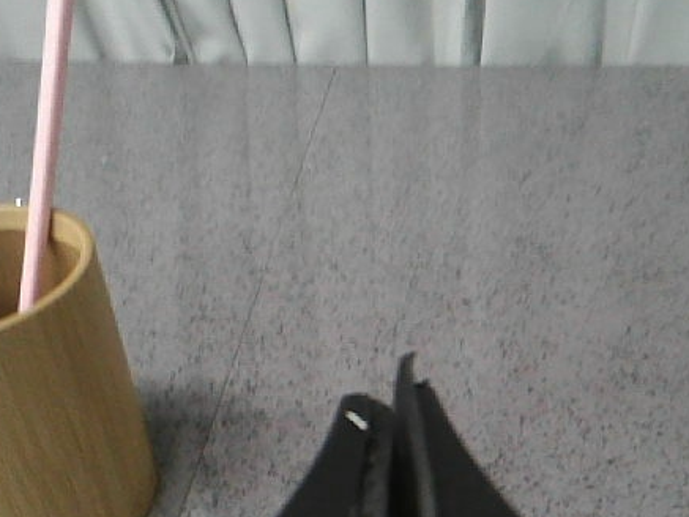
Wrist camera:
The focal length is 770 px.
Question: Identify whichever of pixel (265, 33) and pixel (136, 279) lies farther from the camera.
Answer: pixel (265, 33)

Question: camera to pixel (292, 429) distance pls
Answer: 37.7 cm

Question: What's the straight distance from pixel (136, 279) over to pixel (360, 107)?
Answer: 27.0 cm

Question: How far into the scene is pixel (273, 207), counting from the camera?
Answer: 54.1 cm

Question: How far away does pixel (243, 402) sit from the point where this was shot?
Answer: 39.3 cm

